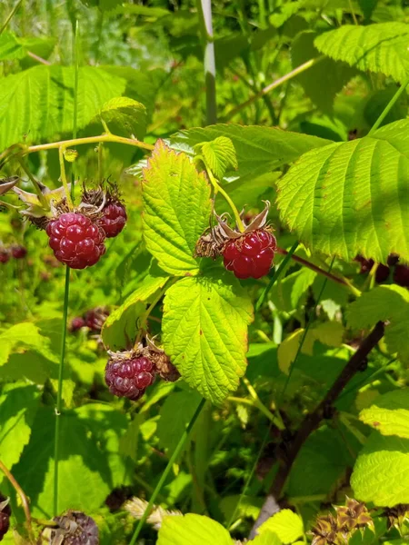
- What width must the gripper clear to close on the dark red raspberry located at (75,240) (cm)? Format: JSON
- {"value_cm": 1.6}
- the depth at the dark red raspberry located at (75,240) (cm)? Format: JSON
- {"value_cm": 24.7}
